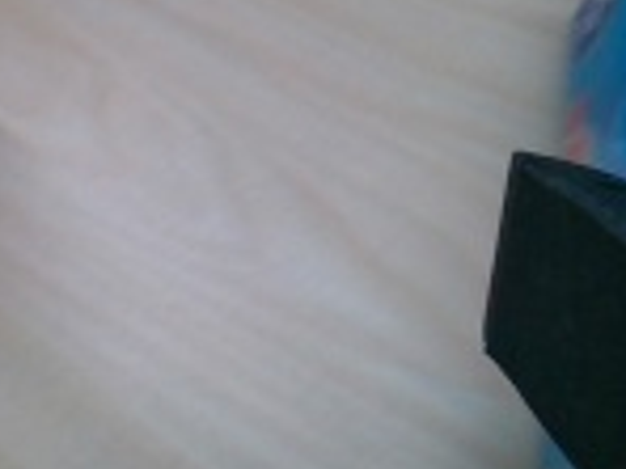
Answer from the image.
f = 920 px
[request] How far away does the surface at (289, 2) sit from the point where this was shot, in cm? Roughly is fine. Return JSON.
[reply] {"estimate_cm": 25}
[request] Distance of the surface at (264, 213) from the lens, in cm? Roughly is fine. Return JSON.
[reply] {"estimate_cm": 21}
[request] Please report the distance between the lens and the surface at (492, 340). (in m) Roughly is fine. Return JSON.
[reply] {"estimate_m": 0.11}
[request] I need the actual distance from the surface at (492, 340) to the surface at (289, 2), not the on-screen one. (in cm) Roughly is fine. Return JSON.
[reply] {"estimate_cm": 17}
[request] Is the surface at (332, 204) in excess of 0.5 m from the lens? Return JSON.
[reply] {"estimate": false}
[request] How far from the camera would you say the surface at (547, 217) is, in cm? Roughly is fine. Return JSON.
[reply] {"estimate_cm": 10}
